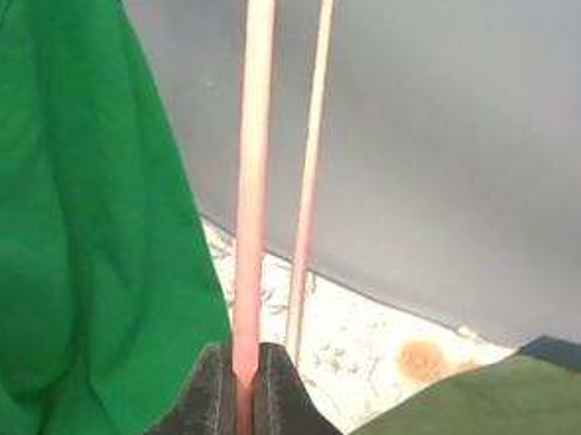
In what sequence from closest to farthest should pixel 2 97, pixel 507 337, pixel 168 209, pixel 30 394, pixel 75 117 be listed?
pixel 2 97 < pixel 75 117 < pixel 30 394 < pixel 168 209 < pixel 507 337

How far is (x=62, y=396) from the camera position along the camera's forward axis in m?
0.475

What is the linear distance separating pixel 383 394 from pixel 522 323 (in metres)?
0.122

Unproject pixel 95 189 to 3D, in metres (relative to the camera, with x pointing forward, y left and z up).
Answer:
(0.431, 0.110, 0.015)

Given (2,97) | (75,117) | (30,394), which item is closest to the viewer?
(2,97)

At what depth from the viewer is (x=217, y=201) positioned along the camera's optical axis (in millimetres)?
643

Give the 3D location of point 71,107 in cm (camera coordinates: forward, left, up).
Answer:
(39.7, 11.3, 5.6)

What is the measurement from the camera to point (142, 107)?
43.3cm

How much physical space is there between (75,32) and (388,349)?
1.130ft

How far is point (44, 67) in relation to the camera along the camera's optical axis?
1.225 feet

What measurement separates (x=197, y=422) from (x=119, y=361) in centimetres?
40.5

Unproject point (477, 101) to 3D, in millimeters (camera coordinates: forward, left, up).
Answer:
(474, -112, 69)

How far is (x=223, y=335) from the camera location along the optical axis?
1.653 feet

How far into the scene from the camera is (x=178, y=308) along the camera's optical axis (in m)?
0.499

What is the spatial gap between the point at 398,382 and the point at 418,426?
0.508ft

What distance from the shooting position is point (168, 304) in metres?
0.498

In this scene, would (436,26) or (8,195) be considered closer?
(8,195)

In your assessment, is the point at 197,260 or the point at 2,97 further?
the point at 197,260

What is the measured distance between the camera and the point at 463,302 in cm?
61.0

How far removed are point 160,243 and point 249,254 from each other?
1.180 feet

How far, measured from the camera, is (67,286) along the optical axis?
0.433 metres

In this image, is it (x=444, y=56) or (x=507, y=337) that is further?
(x=507, y=337)

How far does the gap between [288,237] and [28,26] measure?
0.327m
